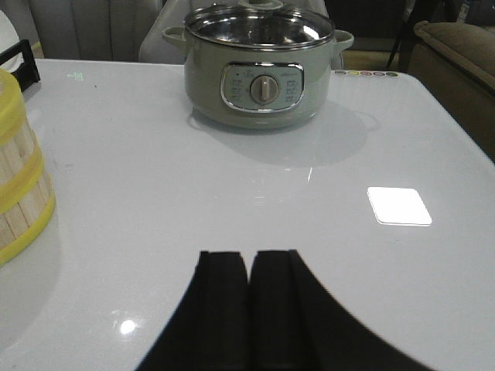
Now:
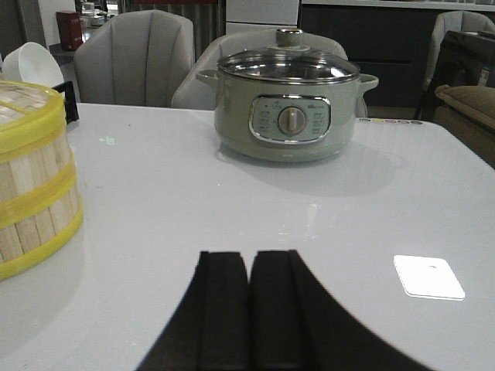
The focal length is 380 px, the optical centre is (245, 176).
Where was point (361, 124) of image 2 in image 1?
[336, 77]
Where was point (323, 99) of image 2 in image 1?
[296, 65]
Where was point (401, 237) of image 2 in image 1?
[368, 210]
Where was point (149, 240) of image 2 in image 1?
[125, 225]
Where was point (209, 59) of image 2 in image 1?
[178, 2]
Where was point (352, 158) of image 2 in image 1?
[326, 120]
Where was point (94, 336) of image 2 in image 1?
[78, 332]
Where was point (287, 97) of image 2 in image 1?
[259, 64]
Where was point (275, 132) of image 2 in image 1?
[248, 101]
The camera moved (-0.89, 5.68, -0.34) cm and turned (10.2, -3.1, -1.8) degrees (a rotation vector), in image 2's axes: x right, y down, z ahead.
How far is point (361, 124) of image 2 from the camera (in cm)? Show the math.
Same point in image 1: (336, 77)
Lens distortion: small
With the camera's turn undone = (336, 77) rotated by (-10.2, 3.1, 1.8) degrees = (357, 149)
Disparity in y = 149 - 124 = 25 px
Pixels from centre = 149 - 176 = -27 px
Depth = (focal length * move down - pixels from centre * move ahead) / disparity = (380 * 5.68 - (-27) * (-0.34)) / 25 = (2158.4 - 9.18) / 25 = 2149.22 / 25 = 86.0 cm
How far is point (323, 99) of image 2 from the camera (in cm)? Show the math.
Same point in image 1: (296, 65)
Lens distortion: small
With the camera's turn undone = (296, 65) rotated by (-10.2, 3.1, 1.8) degrees = (317, 137)
Disparity in y = 137 - 99 = 38 px
Pixels from centre = 137 - 176 = -39 px
Depth = (focal length * move down - pixels from centre * move ahead) / disparity = (380 * 5.68 - (-39) * (-0.34)) / 38 = (2158.4 - 13.26) / 38 = 2145.14 / 38 = 56.5 cm
